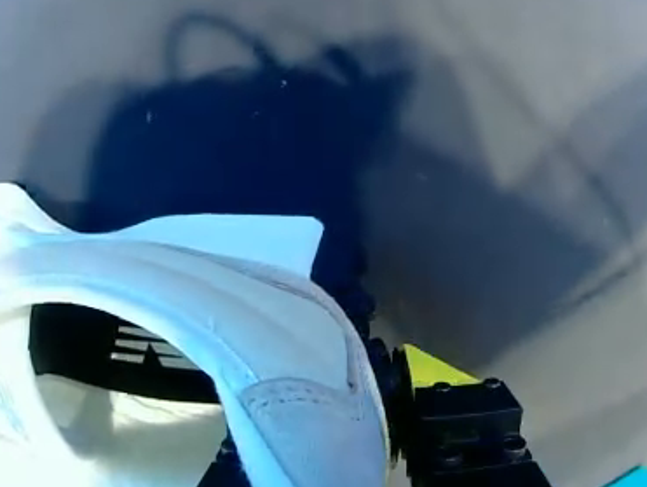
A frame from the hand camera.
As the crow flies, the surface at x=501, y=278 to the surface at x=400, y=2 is 5.9 inches.
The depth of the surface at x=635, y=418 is 9.2 inches.
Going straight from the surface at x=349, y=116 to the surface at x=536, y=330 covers 6.4 inches.
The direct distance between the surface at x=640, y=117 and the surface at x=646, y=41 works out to 2.5 inches.
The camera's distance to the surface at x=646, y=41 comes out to 6.2 inches.
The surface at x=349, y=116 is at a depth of 6.1 inches.
